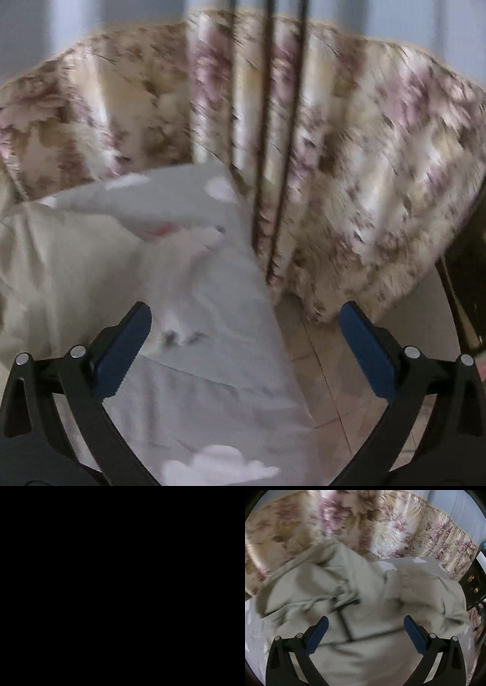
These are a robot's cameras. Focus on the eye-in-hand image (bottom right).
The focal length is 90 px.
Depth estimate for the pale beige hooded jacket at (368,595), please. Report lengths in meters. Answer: 0.179 meters.
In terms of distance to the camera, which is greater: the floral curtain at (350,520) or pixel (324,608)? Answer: The floral curtain at (350,520).
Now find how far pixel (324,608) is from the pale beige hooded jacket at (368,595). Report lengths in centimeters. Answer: 8.5 centimeters.
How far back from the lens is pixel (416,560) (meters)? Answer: 0.306 meters.
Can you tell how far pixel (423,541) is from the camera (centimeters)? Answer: 35.6 centimeters.
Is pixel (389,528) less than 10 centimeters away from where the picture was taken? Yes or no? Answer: No.
